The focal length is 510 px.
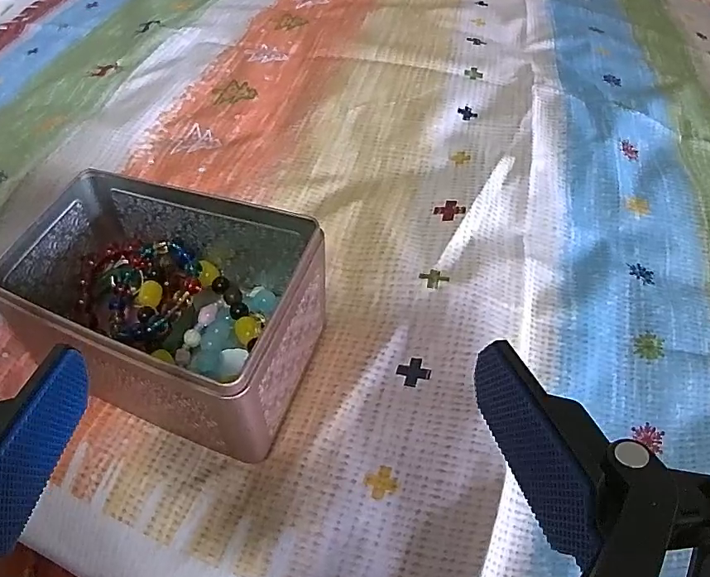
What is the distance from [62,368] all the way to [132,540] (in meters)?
0.141

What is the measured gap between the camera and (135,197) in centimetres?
24.4

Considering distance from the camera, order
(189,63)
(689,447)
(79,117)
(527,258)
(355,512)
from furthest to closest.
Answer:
1. (189,63)
2. (79,117)
3. (527,258)
4. (689,447)
5. (355,512)

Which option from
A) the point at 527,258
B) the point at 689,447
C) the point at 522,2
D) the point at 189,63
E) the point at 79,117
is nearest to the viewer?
the point at 689,447

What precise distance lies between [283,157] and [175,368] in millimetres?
213

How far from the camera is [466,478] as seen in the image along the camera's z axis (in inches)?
8.35

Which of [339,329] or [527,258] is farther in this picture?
[527,258]

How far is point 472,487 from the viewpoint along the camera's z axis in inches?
8.24

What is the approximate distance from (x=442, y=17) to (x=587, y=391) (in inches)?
15.92

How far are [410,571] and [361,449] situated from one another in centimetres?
6.1

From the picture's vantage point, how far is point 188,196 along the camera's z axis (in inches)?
9.16

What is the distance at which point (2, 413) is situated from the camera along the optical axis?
0.256 ft

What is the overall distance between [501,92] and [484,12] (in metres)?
0.166

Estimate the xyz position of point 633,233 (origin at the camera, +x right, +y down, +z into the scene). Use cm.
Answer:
(19.5, -3.1, 31.5)

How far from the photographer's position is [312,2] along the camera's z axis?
49.3cm

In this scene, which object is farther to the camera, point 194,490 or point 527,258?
point 527,258

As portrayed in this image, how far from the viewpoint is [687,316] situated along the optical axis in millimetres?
276

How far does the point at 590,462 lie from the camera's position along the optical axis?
76 millimetres

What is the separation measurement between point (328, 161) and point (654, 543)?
1.049ft

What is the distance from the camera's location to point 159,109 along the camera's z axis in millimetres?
370

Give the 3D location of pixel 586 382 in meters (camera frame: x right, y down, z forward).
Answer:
(0.125, 0.053, 0.252)

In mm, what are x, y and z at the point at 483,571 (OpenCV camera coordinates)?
(57, 120, 187)

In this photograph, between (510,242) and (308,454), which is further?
(510,242)
